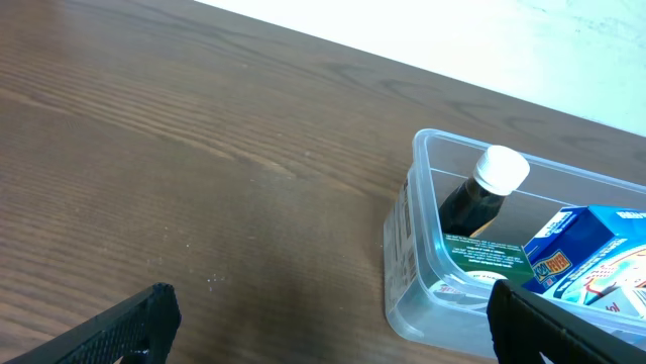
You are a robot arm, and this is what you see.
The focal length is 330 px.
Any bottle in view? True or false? True
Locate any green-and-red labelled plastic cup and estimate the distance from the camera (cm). I can't find the green-and-red labelled plastic cup in this picture.
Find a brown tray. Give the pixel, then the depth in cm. I can't find the brown tray in this picture.
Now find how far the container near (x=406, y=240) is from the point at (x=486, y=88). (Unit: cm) Best guess: 48.7 cm.
